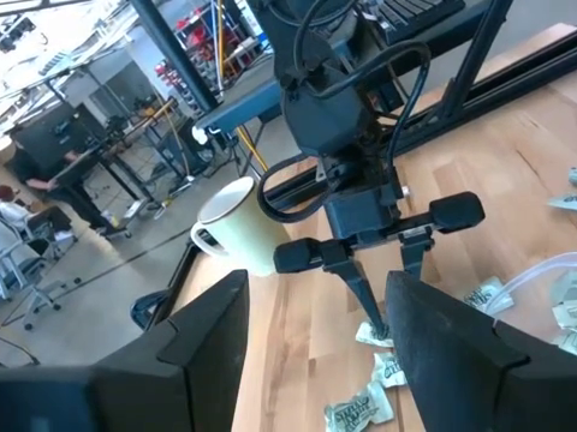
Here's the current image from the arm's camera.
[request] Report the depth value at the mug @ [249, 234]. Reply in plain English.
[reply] Looks like 507 millimetres.
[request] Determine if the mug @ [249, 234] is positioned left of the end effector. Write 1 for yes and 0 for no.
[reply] 1
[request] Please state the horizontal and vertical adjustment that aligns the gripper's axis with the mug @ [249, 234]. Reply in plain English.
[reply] It's 56 millimetres left and 136 millimetres down in the gripper's frame.
